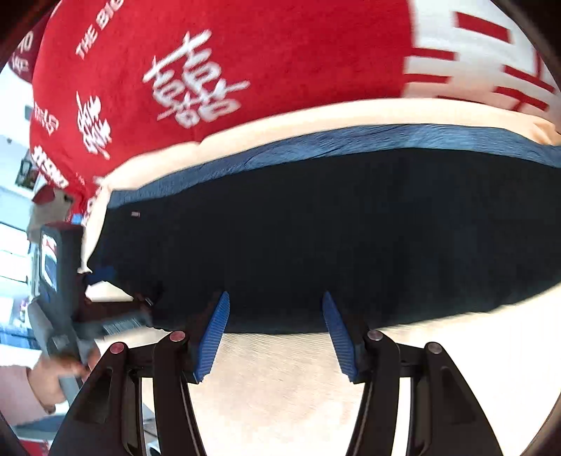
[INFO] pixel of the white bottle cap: Not found
[INFO] red blanket (x, y): column 210, row 70
[INFO] depth of point column 236, row 101: 10.6 inches
